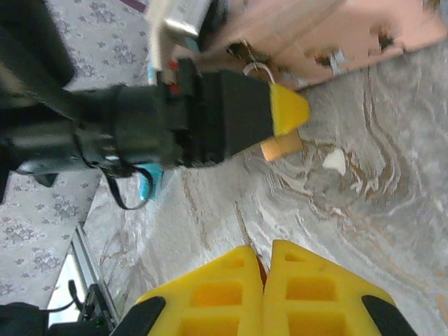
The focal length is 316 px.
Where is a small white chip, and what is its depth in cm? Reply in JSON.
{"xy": [333, 161], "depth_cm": 23.9}
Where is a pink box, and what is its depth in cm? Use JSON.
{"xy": [347, 5], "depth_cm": 18.2}
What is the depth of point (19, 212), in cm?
60.5
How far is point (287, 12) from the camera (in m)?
0.19
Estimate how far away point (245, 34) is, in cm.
22.0
